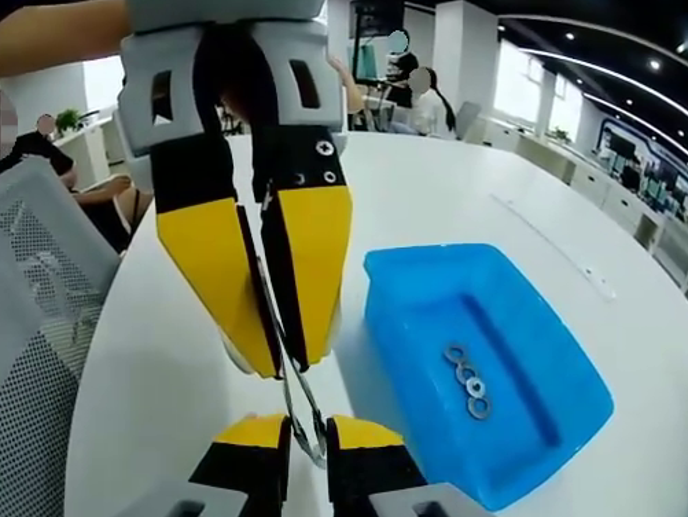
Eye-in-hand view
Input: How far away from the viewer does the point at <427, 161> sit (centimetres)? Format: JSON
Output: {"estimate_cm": 61.0}
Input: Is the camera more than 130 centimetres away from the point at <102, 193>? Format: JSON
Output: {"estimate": false}
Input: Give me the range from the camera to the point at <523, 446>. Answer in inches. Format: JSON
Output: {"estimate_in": 5.2}
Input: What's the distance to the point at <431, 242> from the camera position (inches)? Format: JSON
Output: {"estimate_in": 12.5}
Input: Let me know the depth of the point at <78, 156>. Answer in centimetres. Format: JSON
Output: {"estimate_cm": 197.8}
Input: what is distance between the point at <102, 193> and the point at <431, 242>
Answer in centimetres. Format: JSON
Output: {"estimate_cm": 99.3}
